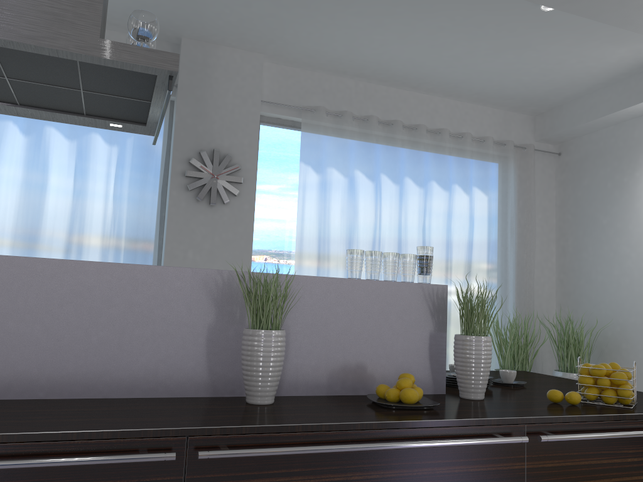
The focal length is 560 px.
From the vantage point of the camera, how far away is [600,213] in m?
5.86

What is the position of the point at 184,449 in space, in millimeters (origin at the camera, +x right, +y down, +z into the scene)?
(-358, 543, 1452)

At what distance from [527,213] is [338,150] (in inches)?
91.3

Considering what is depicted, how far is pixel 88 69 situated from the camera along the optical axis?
2.13m

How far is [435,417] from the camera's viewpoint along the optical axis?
176 centimetres

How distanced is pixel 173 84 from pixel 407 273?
3.97 ft

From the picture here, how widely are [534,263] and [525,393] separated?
4071mm

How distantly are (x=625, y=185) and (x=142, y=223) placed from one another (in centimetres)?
468

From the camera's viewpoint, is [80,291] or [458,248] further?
[458,248]

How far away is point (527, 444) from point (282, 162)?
4049 millimetres

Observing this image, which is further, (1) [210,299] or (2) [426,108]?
(2) [426,108]

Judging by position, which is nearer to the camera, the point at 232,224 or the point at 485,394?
the point at 485,394

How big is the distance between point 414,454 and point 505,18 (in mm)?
3786

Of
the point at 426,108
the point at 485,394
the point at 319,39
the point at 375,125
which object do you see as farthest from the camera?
the point at 426,108

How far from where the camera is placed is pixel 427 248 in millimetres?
2335

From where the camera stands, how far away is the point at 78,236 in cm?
457

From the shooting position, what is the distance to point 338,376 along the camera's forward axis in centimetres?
212

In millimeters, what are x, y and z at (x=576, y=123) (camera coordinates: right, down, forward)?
(2697, -1237, 5884)

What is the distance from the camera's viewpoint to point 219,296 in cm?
199

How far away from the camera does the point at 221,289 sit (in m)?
2.00

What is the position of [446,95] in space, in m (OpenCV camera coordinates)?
(1.34, -1.57, 5.97)

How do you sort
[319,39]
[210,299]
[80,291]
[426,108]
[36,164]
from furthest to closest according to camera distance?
1. [426,108]
2. [319,39]
3. [36,164]
4. [210,299]
5. [80,291]

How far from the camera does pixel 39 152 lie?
4522 millimetres
